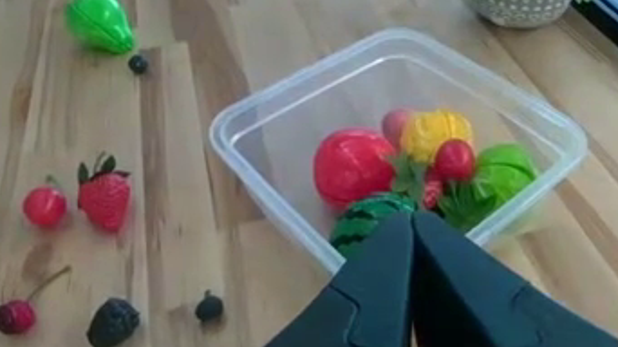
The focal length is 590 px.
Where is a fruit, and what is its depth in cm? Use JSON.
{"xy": [454, 161], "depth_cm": 34.1}
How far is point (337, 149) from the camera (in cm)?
36.7
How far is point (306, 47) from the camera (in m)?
0.528
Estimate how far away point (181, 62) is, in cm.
51.6
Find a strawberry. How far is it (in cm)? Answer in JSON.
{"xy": [105, 190], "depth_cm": 37.3}
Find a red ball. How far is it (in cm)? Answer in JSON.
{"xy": [355, 152], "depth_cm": 36.3}
